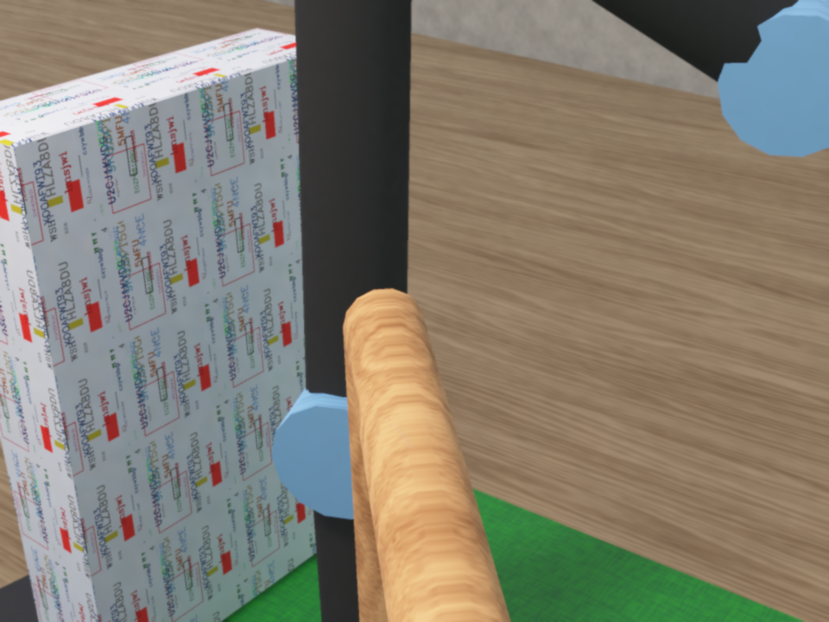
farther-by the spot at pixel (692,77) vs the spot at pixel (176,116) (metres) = 3.09
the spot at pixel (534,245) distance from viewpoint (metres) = 2.69
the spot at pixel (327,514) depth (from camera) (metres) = 0.53
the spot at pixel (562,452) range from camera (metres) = 1.96
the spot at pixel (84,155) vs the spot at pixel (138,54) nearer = spot at pixel (84,155)
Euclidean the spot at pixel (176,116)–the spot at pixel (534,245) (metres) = 2.16
